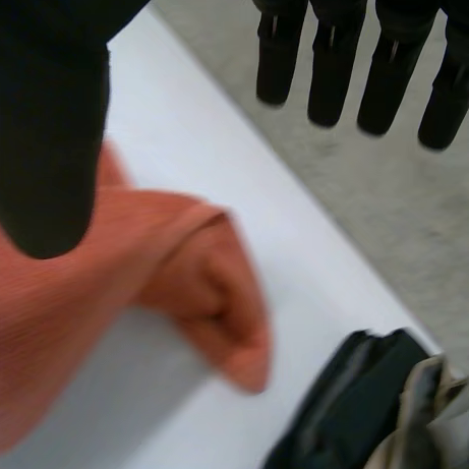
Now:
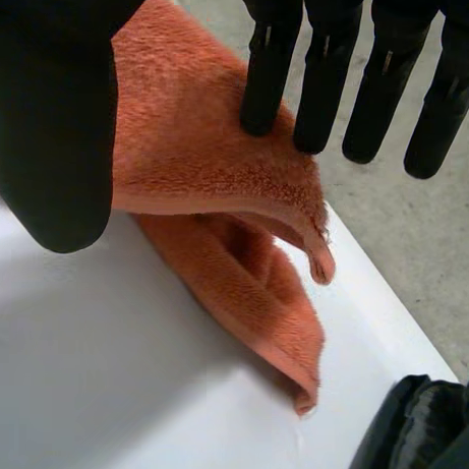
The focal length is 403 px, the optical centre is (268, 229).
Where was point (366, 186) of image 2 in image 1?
[331, 167]
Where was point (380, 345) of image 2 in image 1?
[340, 306]
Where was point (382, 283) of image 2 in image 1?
[348, 249]
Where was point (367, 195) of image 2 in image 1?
[333, 175]
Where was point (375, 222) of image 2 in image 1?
[341, 197]
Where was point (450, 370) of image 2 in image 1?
[408, 315]
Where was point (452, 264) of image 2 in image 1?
[405, 229]
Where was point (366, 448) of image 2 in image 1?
[315, 385]
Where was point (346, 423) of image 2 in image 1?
[302, 370]
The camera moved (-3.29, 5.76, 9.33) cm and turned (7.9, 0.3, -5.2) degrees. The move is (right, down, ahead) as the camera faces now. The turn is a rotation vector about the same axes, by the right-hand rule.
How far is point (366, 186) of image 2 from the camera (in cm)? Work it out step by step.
Match in image 1: (331, 167)
Lens distortion: small
With the camera's turn undone = (331, 167) rotated by (-7.9, -0.3, 5.2) degrees = (331, 229)
Disparity in y = 229 - 186 = 43 px
Pixels from centre = 229 - 229 = 0 px
Depth = (focal length * move down - pixels from centre * move ahead) / disparity = (403 * 5.76 - 0 * 9.33) / 43 = (2321.28 - 0) / 43 = 2321.28 / 43 = 54.0 cm
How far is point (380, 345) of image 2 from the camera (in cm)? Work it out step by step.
Match in image 1: (340, 306)
Lens distortion: small
With the camera's turn undone = (340, 306) rotated by (-7.9, -0.3, 5.2) degrees = (330, 372)
Disparity in x = 330 - 380 = -50 px
Pixels from centre = 330 - 268 = 62 px
Depth = (focal length * move right - pixels from centre * move ahead) / disparity = (403 * (-3.29) - 62 * 9.33) / (-50) = (-1325.87 - 578.46) / (-50) = -1904.33 / (-50) = 38.1 cm
